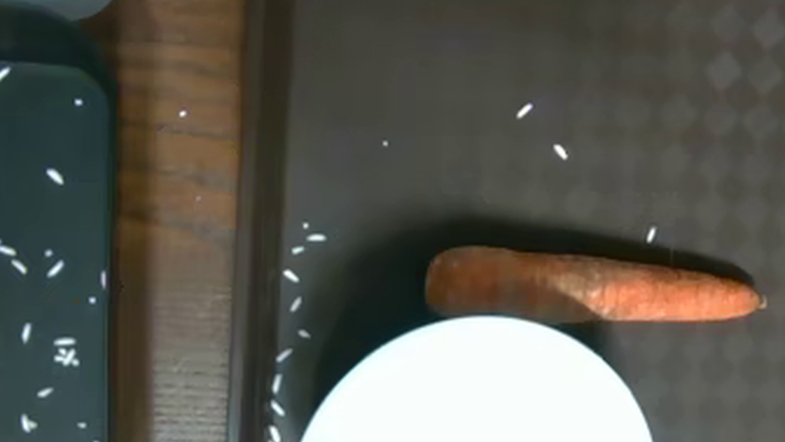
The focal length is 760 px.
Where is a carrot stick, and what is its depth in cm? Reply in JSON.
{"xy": [487, 279], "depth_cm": 27.5}
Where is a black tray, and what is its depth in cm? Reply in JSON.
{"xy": [645, 57], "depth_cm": 28.3}
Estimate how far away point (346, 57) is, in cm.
26.5
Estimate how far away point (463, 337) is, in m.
0.275
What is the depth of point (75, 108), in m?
0.252
